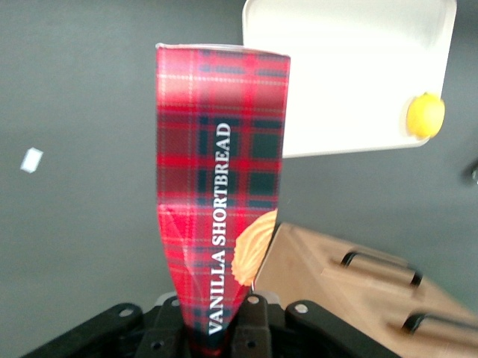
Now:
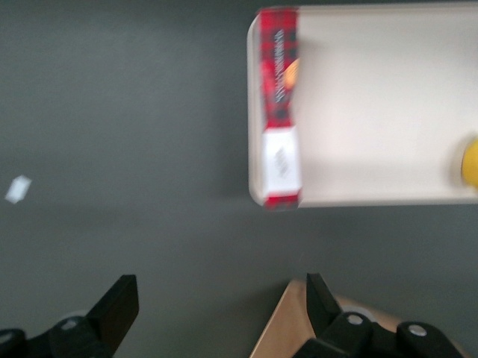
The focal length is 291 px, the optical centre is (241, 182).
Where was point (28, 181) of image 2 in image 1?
[40, 153]
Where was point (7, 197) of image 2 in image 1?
[22, 167]
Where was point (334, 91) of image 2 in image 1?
[312, 60]
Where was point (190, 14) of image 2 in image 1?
out of view
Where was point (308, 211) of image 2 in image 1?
[293, 162]
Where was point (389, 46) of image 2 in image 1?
[354, 22]
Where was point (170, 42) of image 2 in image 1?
[173, 17]
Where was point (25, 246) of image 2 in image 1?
[42, 214]
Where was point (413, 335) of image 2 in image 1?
on the gripper
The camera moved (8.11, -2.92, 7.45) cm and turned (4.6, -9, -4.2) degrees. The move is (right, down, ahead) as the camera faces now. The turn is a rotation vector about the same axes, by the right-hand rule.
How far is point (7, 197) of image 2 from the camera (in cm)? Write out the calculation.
In image 1: (22, 167)
Lens distortion: small
Corrected for the turn = (22, 167) rotated by (-4.6, 9, 4.2) degrees = (88, 178)
Disparity in x = 88 − 7 = 81 px
Pixels from centre = 88 − 241 = -153 px
Depth = (focal length × move right − pixels from centre × move ahead) ÷ disparity = (291 × 8.11 − (-153) × 7.45) ÷ 81 = (2360.01 − (-1139.85)) ÷ 81 = 3499.86 ÷ 81 = 43.2 cm
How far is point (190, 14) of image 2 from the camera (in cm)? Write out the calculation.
In image 1: out of view, so can't triangulate
Depth ≈ 38.3 cm
